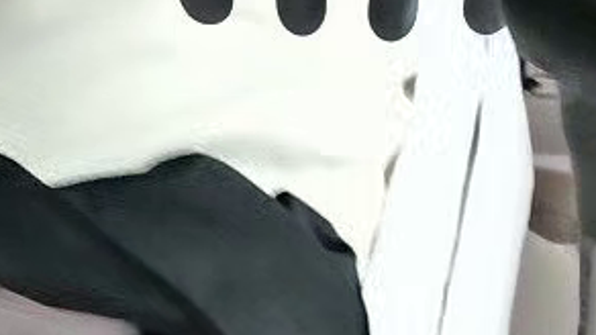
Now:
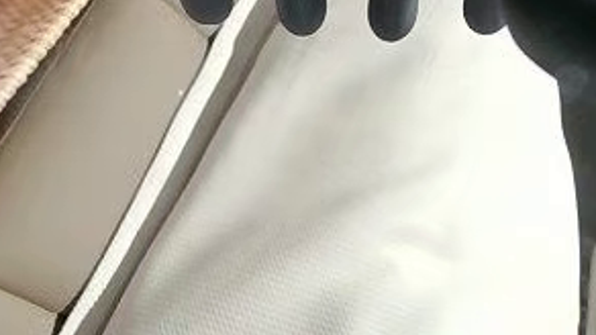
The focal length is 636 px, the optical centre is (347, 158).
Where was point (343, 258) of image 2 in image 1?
out of view
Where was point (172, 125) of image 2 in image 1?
out of view
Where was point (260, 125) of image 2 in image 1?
out of view
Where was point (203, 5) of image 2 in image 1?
on the gripper
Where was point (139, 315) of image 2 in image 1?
out of view
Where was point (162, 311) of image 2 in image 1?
out of view
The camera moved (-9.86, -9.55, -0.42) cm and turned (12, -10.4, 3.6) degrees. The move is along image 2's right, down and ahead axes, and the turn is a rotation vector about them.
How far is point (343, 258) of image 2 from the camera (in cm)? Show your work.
Same point in image 1: out of view, so can't triangulate
Depth by eye ≈ 37.4 cm
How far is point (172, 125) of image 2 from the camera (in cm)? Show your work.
Same point in image 1: out of view, so can't triangulate
Depth by eye ≈ 43.8 cm
